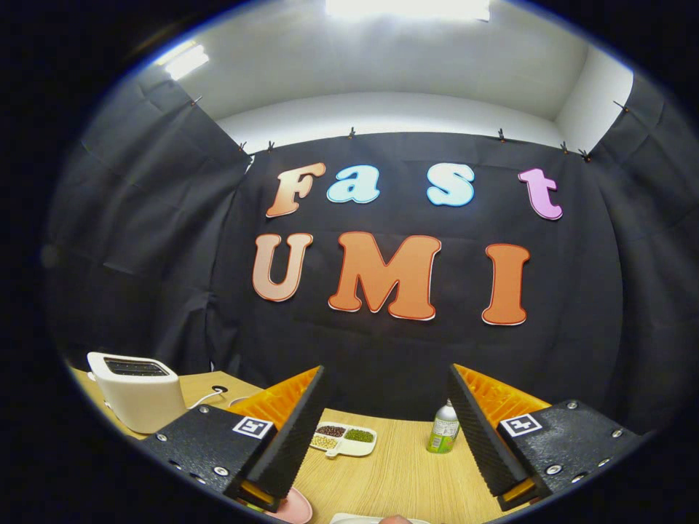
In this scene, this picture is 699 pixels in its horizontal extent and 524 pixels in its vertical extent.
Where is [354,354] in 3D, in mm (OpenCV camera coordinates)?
(6, 338, 719)

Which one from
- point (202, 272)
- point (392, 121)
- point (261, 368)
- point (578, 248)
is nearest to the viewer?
point (578, 248)

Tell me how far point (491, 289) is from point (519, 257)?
16.0cm

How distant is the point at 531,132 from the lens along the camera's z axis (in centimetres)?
111.7

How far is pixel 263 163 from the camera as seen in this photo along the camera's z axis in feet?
4.416

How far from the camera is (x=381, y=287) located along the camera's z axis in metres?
0.752

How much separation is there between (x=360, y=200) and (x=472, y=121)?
1212 millimetres

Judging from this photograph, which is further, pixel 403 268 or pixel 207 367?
pixel 207 367

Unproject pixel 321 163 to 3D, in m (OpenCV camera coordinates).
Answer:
(-0.162, -0.579, 1.135)

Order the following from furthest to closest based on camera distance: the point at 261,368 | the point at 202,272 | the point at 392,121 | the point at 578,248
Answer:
the point at 392,121 > the point at 202,272 > the point at 261,368 > the point at 578,248

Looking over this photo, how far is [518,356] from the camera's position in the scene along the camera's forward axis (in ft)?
1.744

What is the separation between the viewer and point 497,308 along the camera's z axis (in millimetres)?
605

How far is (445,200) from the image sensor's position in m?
0.802

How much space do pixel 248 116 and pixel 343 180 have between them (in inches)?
75.59

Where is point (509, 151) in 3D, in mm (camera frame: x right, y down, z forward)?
(713, -619, 819)

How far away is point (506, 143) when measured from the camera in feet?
2.756

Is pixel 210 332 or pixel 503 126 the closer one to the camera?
pixel 210 332

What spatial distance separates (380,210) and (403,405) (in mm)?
783

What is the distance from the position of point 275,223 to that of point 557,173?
135.2 centimetres

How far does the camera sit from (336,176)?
1.050m

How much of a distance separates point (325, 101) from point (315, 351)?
2.101 meters

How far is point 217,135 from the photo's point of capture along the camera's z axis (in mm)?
1165

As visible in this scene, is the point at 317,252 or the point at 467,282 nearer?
the point at 467,282
